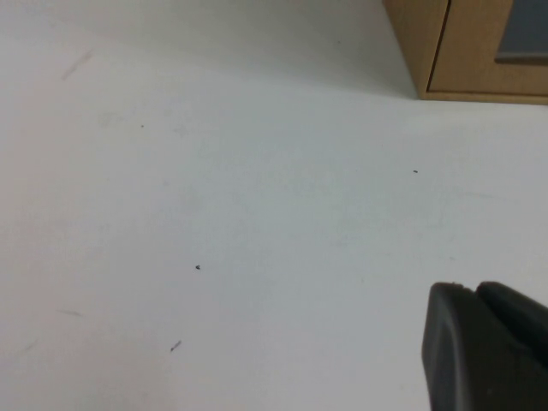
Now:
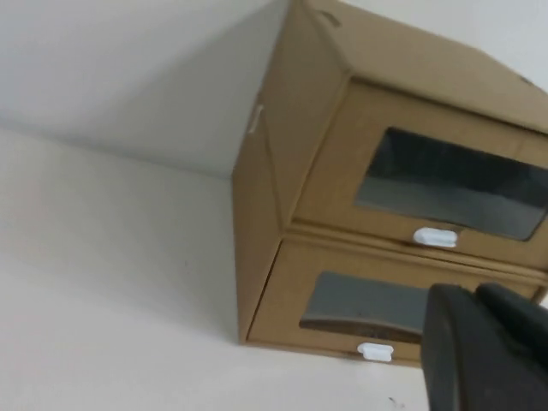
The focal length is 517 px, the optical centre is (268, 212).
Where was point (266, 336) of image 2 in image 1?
[451, 82]
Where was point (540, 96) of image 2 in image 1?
out of view
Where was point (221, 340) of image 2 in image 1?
[394, 99]
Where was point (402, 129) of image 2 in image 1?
out of view
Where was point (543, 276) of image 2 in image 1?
out of view
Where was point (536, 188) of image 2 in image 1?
out of view
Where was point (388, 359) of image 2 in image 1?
out of view
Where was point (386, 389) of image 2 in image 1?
out of view
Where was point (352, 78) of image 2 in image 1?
out of view
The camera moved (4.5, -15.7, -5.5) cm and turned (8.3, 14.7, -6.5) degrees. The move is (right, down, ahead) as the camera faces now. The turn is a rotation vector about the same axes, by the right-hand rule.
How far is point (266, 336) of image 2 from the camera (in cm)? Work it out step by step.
Same point in image 1: (451, 82)
Lens distortion: small
With the camera's turn undone = (451, 82) rotated by (-8.3, -14.7, 6.5) degrees = (317, 177)
Shift in y = 177 - 336 = -159 px
Pixels from centre = 177 - 212 = -35 px
Depth = (focal length * move down - pixels from centre * move ahead) / shift = (517 * (-15.7) - (-35) * (-5.5)) / (-159) = (-8116.9 - 192.5) / (-159) = -8309.4 / (-159) = 52.3 cm
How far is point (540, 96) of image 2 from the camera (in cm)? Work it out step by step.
Same point in image 1: out of view, so can't triangulate
Estimated depth ~ 53.3 cm
